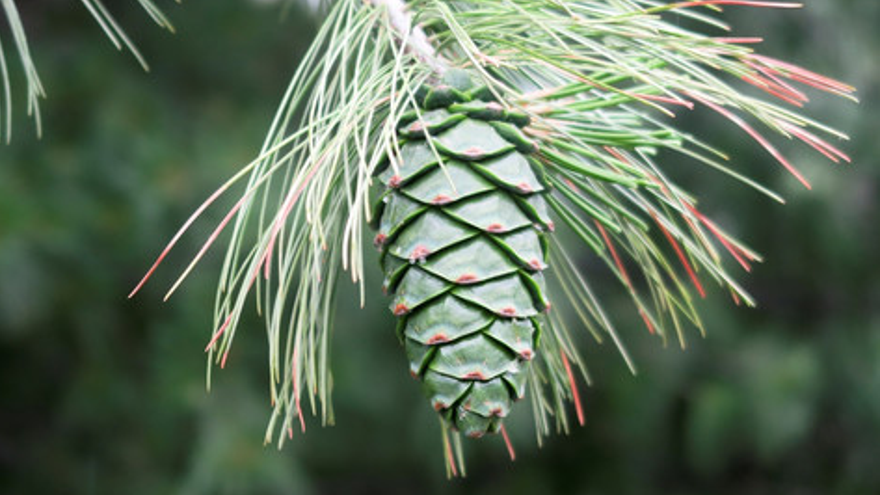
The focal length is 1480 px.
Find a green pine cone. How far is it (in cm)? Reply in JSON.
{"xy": [466, 252], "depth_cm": 44.8}
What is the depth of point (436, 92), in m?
0.467
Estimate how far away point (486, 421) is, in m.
0.456
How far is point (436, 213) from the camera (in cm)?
45.2
